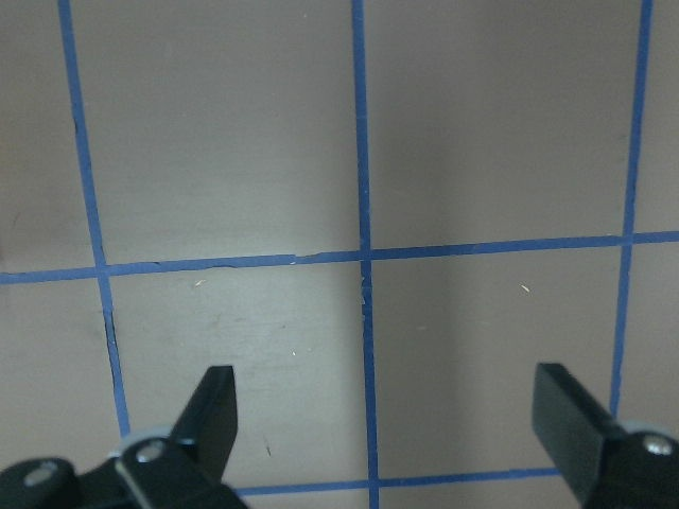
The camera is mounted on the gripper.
The z-distance from the camera to point (411,99) is 42.6 centimetres.
From the lens, point (606,231) is about 45.4 centimetres away.
The 3D distance between point (606,231) and point (244,223) comes to 33.0 centimetres.
From the viewpoint of this photo, point (115,330) is 46.4 centimetres away.
Given point (273,67) and point (367,487), the farther one from the lens is point (367,487).
